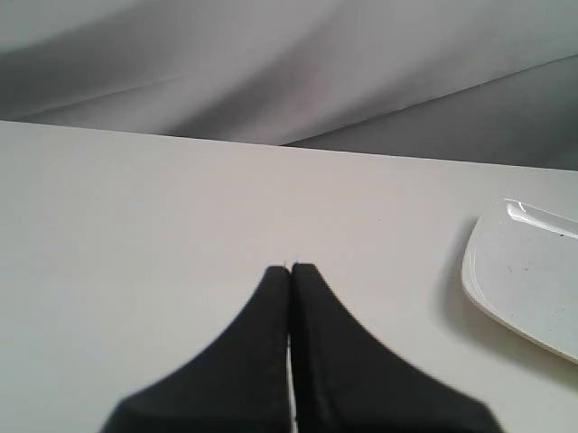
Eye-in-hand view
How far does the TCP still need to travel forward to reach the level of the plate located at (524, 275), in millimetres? Roughly 295 mm ahead of the tips.
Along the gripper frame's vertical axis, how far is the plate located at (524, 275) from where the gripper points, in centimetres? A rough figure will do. The gripper should go 16 cm down.
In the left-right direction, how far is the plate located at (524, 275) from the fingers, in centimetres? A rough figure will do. Around 24 cm right.
